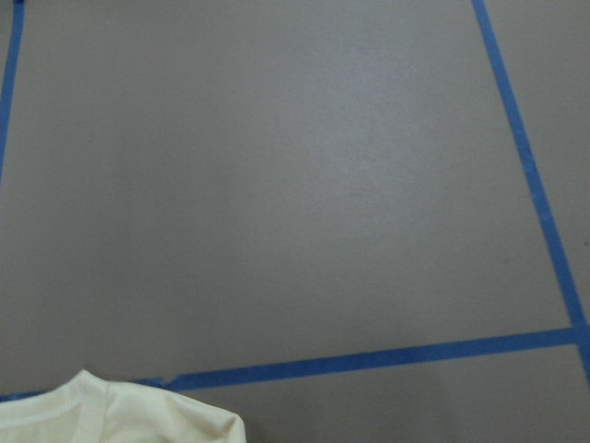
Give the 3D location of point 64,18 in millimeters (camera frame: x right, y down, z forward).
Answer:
(-207, -179, 378)

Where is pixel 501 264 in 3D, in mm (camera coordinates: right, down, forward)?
(137, 29, 284)

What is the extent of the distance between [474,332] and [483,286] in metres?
0.031

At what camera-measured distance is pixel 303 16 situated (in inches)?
14.30

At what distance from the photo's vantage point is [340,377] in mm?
267

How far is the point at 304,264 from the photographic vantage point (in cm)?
29.2

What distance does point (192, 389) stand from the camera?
270 mm

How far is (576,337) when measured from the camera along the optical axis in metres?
0.266

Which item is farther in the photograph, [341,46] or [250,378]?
[341,46]

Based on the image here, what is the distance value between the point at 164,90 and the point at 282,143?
0.358 ft

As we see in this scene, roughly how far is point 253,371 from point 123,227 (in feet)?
0.455

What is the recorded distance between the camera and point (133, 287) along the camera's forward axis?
0.962 feet

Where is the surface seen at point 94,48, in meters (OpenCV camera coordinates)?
(-0.173, -0.147, 0.365)

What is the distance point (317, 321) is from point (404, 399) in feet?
0.230

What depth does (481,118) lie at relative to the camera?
0.321 metres

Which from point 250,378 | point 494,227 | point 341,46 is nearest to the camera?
point 250,378

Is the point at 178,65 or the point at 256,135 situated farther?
the point at 178,65

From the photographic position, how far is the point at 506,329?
270 millimetres

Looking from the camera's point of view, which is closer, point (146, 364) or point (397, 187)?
point (146, 364)

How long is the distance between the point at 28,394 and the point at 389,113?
316 mm

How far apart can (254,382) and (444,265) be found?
146 millimetres

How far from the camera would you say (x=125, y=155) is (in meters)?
0.328

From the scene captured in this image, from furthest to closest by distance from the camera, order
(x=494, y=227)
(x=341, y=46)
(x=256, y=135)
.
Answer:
(x=341, y=46)
(x=256, y=135)
(x=494, y=227)
